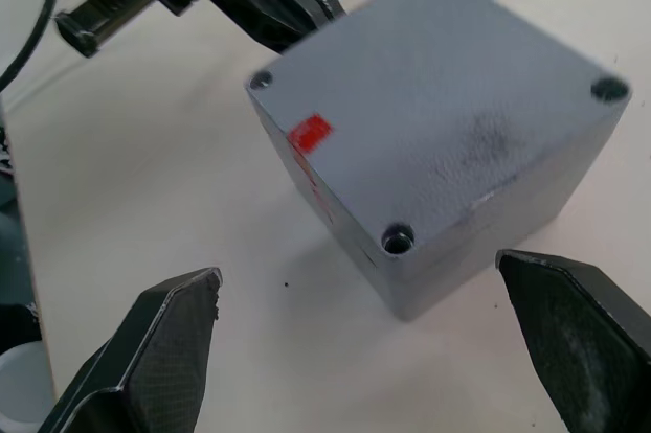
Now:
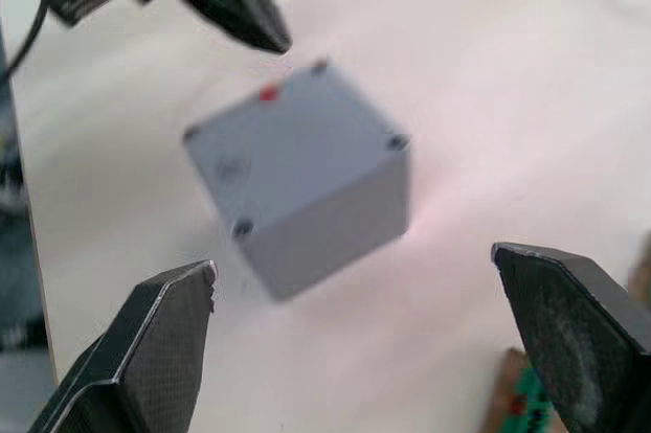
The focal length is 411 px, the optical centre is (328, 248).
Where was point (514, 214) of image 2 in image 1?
[630, 181]
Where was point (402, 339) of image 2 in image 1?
[491, 359]
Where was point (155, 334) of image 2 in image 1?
on the gripper
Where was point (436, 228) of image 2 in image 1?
hidden
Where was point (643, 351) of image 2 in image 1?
on the gripper
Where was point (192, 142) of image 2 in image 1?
moved
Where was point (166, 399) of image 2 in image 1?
on the gripper
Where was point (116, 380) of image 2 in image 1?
on the gripper
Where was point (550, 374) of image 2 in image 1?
on the gripper
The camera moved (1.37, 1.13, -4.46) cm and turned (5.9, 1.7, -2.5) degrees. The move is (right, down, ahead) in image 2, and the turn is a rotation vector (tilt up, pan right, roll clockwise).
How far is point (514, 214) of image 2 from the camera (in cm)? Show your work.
Match in image 1: (630, 181)
Lens distortion: small
Corrected for the turn = (630, 181) rotated by (-5.9, -1.7, 2.5) degrees = (610, 237)
Disparity in x = 610 - 514 = 96 px
Pixels from centre = 610 - 328 = 282 px
Depth = (focal length * move right - pixels from centre * move ahead) / disparity = (411 * 1.37 - 282 * (-4.46)) / 96 = (563.07 - (-1257.72)) / 96 = 1820.79 / 96 = 19.0 cm
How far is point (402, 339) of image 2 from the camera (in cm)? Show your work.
Match in image 1: (491, 359)
Lens distortion: small
Corrected for the turn = (491, 359) rotated by (-5.9, -1.7, 2.5) degrees = (476, 411)
Disparity in x = 476 - 402 = 74 px
Pixels from centre = 476 - 328 = 148 px
Depth = (focal length * move right - pixels from centre * move ahead) / disparity = (411 * 1.37 - 148 * (-4.46)) / 74 = (563.07 - (-660.08)) / 74 = 1223.15 / 74 = 16.5 cm
